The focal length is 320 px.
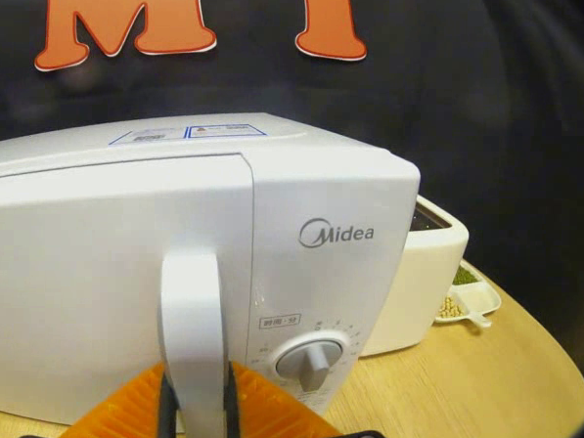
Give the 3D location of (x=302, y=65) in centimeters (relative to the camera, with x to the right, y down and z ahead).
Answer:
(4.4, -34.9, 57.6)

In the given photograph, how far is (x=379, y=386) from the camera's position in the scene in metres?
0.286

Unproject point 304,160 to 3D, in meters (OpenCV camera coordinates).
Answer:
(0.006, -0.026, 0.124)

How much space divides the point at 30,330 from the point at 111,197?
0.100m

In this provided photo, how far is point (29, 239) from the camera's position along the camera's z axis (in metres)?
0.093

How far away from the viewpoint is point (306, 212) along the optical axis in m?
0.124

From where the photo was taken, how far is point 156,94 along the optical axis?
1.717 ft

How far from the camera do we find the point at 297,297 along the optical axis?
14.3 cm

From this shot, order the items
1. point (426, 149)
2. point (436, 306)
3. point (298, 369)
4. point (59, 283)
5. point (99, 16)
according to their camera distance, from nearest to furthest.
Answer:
point (59, 283)
point (298, 369)
point (436, 306)
point (99, 16)
point (426, 149)

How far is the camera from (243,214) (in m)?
0.116

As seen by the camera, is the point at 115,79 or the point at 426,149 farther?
the point at 426,149

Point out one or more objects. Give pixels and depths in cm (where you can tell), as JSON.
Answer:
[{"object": "counter", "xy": [441, 417]}, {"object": "door handle", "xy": [192, 328], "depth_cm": 9.8}, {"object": "microwave", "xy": [30, 281], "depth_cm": 10.0}]

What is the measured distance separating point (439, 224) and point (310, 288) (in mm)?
214

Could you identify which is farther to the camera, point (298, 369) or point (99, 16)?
point (99, 16)

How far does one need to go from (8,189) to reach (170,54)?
543mm

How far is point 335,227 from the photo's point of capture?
5.16 inches

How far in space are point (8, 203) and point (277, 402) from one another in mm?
136

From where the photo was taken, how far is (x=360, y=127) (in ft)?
2.180
